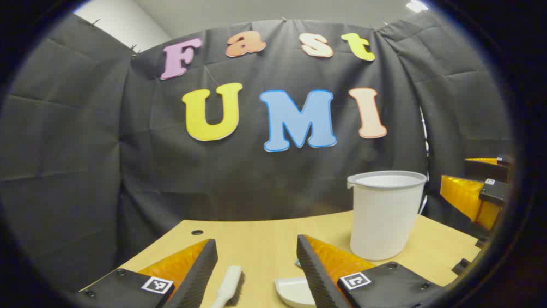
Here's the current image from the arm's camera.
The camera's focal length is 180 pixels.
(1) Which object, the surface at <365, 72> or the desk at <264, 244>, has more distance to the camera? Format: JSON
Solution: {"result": "surface at <365, 72>"}
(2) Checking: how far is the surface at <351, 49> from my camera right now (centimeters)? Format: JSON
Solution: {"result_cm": 95.8}
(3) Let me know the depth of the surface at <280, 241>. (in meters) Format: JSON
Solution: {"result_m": 0.688}
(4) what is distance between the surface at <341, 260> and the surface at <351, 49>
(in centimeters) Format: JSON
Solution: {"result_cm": 137.8}
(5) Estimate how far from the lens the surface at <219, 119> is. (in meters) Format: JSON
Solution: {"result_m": 0.923}
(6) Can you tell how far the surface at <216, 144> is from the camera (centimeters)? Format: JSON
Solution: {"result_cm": 92.4}
